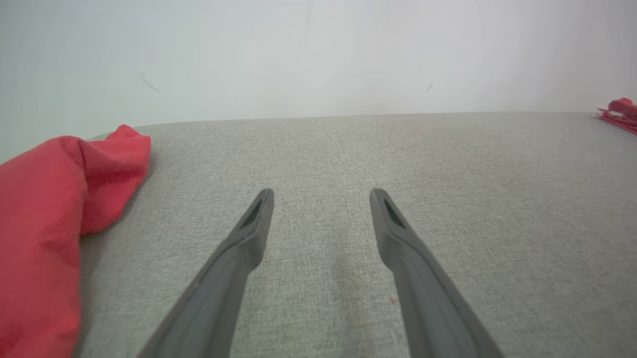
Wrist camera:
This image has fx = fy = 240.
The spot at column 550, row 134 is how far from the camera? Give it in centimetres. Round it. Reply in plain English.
The camera sees the spot at column 550, row 134 at a depth of 28 centimetres.
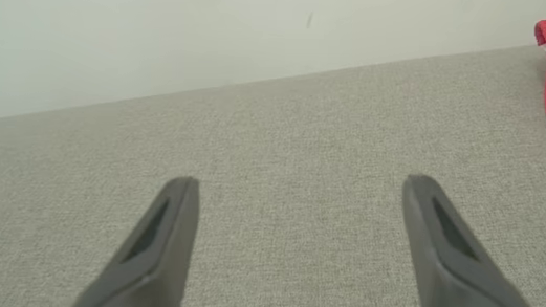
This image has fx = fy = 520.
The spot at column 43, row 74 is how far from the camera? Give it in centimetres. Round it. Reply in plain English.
The camera sees the spot at column 43, row 74 at a depth of 65 centimetres.
